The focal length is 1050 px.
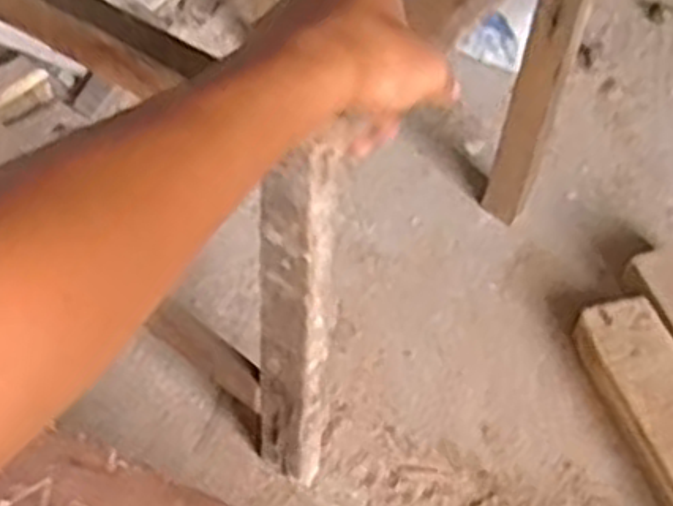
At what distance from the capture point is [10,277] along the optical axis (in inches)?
10.63

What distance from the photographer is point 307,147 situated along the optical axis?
0.464 m

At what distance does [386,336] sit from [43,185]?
521mm

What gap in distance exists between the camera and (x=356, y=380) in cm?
77.4

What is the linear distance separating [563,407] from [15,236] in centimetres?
56.0

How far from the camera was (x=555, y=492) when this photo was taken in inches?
28.60

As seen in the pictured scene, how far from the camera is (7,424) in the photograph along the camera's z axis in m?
0.274

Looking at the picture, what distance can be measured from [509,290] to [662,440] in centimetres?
16.7

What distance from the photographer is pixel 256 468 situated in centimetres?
73.2

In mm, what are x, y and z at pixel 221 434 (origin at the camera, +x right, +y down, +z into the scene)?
(-82, 129, 748)

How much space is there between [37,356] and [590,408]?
557 millimetres

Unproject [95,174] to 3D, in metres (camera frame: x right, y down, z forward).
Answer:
(-0.073, -0.024, 0.313)

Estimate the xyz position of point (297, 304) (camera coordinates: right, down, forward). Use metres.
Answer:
(-0.021, 0.027, 0.559)

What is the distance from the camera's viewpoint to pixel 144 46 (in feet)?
1.674

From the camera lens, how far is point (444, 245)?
85.0cm

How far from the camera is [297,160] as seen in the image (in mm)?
471
